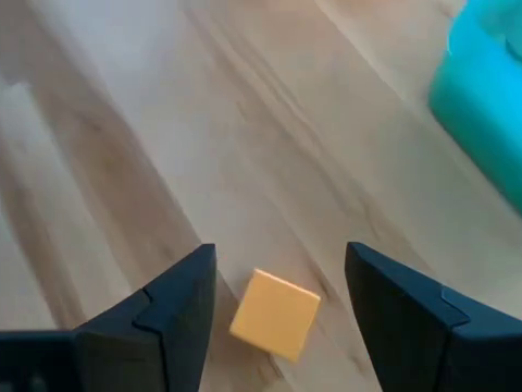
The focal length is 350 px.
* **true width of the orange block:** 30 mm
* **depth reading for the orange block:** 147 mm
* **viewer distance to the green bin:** 148 mm
